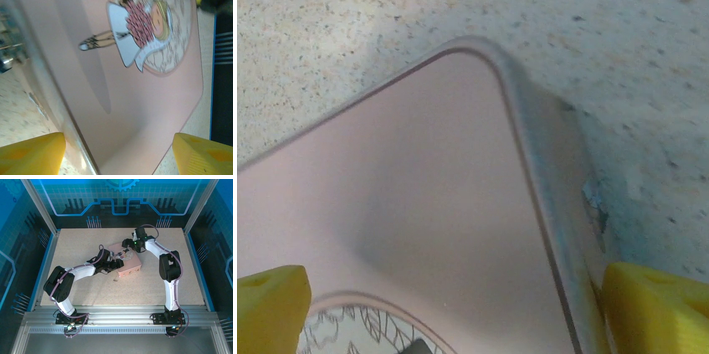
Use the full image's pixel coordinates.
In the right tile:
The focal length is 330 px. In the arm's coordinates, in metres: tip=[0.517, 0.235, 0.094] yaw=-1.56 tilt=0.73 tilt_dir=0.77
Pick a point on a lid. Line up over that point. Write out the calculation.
Lid: at (414, 189)
Where the gripper would land: (465, 274)
Error right in the image ≈ -0.019 m
Error up in the image ≈ 0.025 m
Image right, in the arm's axes = (cos(yaw), sin(yaw)) = (cos(-1.56), sin(-1.56)) = (0.011, -1.000)
Image up, in the arm's axes = (-sin(yaw), cos(yaw)) = (1.000, 0.011)
Move = error right * image right + error up * image up = -0.019 * (0.011, -1.000) + 0.025 * (1.000, 0.011) = (0.025, 0.019) m
Goal = tip + move = (0.517, 0.235) + (0.025, 0.019) = (0.542, 0.254) m
Length of the move = sqrt(0.025^2 + 0.019^2) = 0.031 m
Already lined up (within 0.02 m)? 0.031 >= 0.02, so no
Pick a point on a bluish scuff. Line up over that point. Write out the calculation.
Bluish scuff: at (595, 199)
Where the gripper would land: (465, 274)
Error right in the image ≈ 0.028 m
Error up in the image ≈ 0.019 m
Image right, in the arm's axes = (cos(yaw), sin(yaw)) = (cos(-1.56), sin(-1.56)) = (0.011, -1.000)
Image up, in the arm's axes = (-sin(yaw), cos(yaw)) = (1.000, 0.011)
Move = error right * image right + error up * image up = 0.028 * (0.011, -1.000) + 0.019 * (1.000, 0.011) = (0.019, -0.028) m
Goal = tip + move = (0.517, 0.235) + (0.019, -0.028) = (0.536, 0.207) m
Length of the move = sqrt(0.019^2 + (-0.028)^2) = 0.034 m
Already lined up (within 0.02 m)? 0.034 >= 0.02, so no
